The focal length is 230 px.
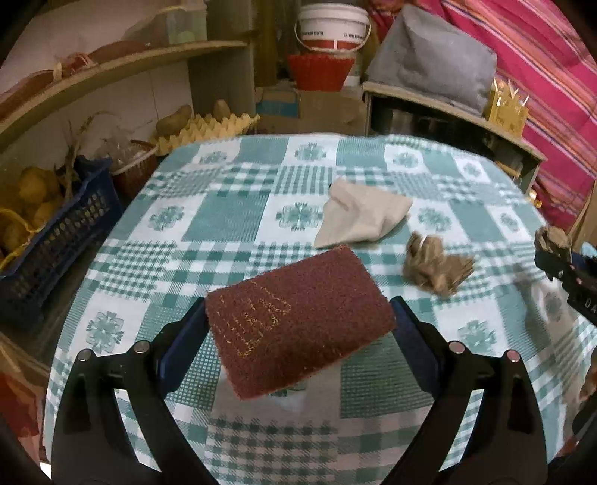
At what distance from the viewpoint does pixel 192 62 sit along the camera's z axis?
576 millimetres

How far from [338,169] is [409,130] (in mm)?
659

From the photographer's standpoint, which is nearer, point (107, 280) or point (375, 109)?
point (107, 280)

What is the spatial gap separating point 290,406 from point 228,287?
3.39 inches

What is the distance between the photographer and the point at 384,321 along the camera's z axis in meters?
0.10

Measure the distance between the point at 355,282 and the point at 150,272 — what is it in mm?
187

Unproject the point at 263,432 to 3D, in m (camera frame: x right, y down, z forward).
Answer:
(-0.021, 0.118, 0.100)

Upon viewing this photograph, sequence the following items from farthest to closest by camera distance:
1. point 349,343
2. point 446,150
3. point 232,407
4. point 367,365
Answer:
point 446,150
point 367,365
point 232,407
point 349,343

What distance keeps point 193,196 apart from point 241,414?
0.25 meters

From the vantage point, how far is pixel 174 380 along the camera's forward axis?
0.06m

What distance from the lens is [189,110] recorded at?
0.63 m

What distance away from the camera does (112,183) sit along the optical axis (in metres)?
0.31

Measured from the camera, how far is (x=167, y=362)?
2.46 inches

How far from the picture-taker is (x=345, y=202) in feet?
0.73

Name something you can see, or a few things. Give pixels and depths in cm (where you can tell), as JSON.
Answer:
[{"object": "egg tray", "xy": [208, 128], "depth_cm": 59.5}, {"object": "folded beige paper", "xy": [359, 214], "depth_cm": 20.3}, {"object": "checked tablecloth", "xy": [238, 216], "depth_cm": 24.2}, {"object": "dark blue crate", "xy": [48, 246]}]

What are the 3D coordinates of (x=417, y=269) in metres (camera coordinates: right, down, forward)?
(0.086, 0.024, 0.151)

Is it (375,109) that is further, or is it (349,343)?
(375,109)

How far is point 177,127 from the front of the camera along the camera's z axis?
0.57 m
